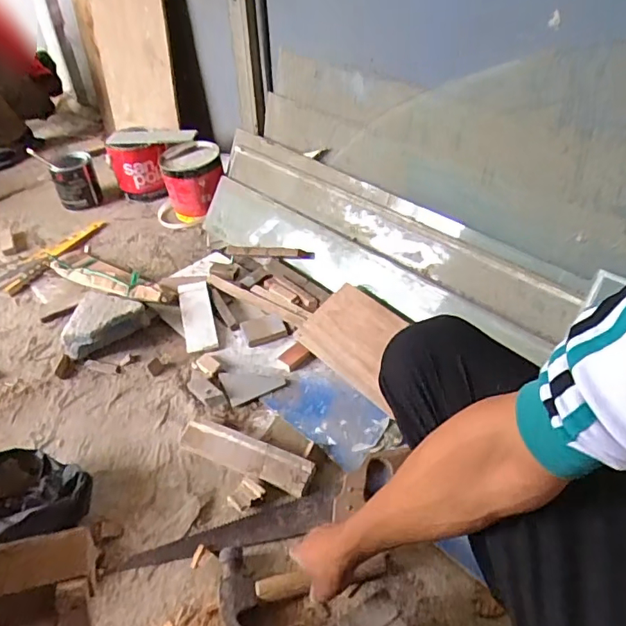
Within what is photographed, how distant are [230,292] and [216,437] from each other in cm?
35.2

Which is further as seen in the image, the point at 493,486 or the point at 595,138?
the point at 595,138

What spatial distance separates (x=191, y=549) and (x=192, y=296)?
47.9cm

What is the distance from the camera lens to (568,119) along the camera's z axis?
719mm

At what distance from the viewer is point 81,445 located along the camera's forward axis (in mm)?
845

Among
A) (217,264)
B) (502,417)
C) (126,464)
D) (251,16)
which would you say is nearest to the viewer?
(502,417)

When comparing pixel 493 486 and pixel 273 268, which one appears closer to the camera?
pixel 493 486

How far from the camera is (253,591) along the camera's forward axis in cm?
65.5

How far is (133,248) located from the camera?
47.76 inches

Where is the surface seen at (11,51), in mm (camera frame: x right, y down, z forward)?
(-891, -773, 1508)

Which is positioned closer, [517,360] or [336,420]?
[517,360]

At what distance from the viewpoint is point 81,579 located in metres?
0.40

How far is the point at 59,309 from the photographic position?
1.08 m

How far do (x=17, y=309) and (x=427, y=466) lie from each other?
3.248ft

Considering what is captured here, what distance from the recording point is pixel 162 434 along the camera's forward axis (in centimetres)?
85.9

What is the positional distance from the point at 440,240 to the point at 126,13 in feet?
3.03

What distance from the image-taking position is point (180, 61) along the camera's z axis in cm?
128.1

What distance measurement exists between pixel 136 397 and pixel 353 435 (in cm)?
37.9

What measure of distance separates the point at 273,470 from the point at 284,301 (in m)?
0.36

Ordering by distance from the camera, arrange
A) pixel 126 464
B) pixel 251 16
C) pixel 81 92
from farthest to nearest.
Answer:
pixel 81 92, pixel 251 16, pixel 126 464

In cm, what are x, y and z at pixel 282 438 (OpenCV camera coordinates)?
(-4.9, 20.4, 84.4)

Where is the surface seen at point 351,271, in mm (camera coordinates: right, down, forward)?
(77, -83, 999)

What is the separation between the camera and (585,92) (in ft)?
2.29
